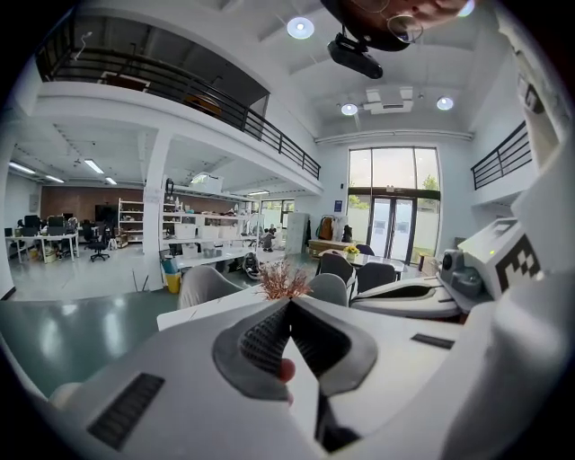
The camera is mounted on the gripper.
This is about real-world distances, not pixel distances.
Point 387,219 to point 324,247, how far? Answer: 2.38 m
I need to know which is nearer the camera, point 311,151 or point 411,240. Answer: point 411,240
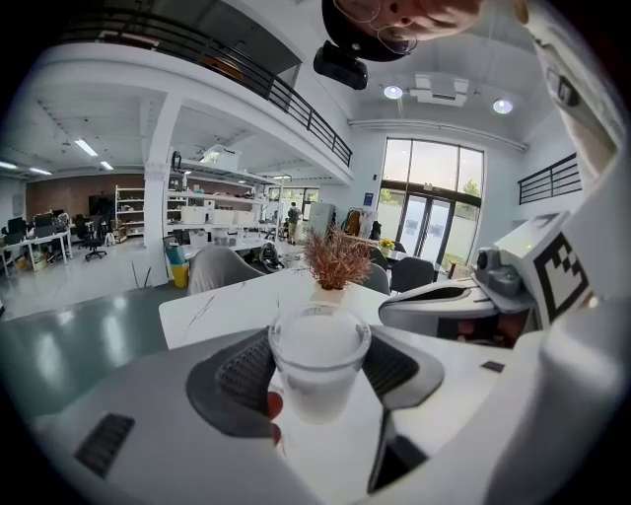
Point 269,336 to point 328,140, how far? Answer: 4.46 m
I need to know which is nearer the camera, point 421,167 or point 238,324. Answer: point 238,324
